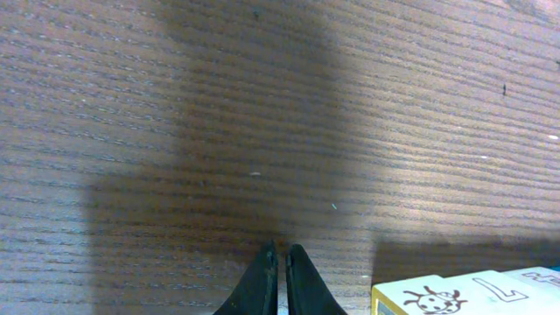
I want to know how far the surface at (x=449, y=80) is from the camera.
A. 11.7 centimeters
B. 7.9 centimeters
A.
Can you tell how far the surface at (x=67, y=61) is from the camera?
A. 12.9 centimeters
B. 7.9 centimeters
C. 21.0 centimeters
B.
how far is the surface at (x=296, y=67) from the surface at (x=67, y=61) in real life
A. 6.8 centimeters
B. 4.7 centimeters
A.
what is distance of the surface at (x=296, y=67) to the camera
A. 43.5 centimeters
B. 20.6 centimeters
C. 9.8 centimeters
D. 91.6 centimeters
C.
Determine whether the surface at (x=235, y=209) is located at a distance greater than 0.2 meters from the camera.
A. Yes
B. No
B.
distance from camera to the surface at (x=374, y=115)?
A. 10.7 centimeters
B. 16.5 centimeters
A.
